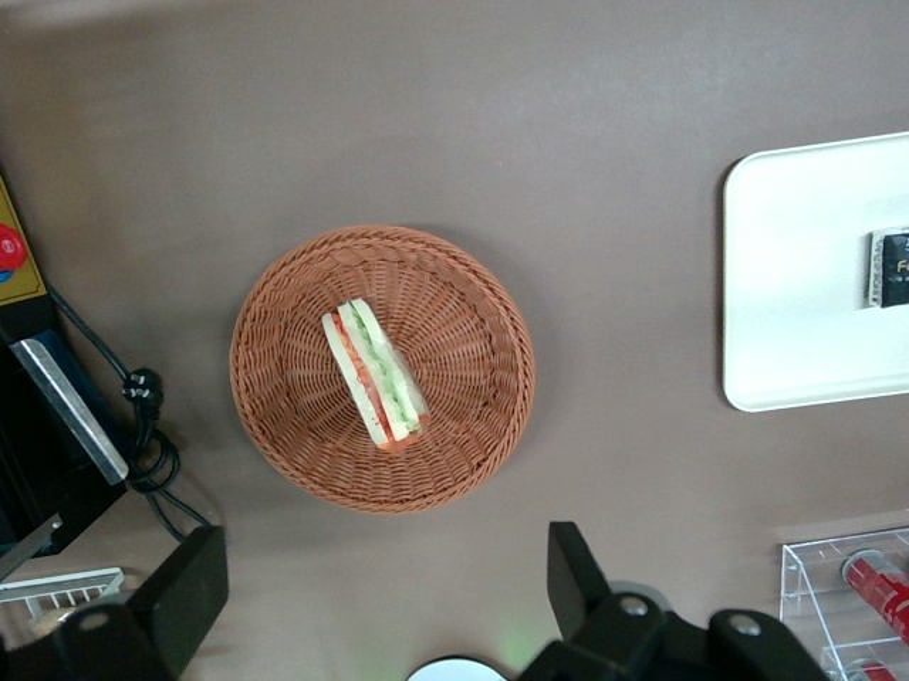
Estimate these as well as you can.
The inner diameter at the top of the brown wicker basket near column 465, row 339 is 10.9 inches.
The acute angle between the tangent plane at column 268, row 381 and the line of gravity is 30°.
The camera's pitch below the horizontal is 74°.
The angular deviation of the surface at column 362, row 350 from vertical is 48°.
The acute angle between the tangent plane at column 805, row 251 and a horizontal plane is 1°.
